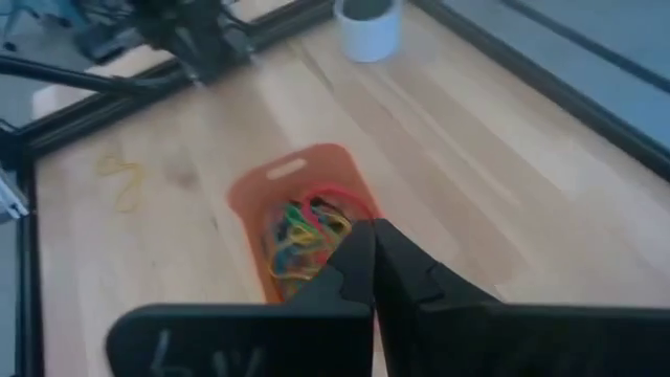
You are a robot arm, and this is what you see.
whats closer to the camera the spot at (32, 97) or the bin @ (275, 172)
the bin @ (275, 172)

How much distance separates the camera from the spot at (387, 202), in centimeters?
42.8 centimeters

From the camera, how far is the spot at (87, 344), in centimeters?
38.3 centimeters

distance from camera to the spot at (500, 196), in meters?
0.412 meters

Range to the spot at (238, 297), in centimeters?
38.9 centimeters

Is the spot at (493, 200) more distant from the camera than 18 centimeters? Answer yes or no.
yes

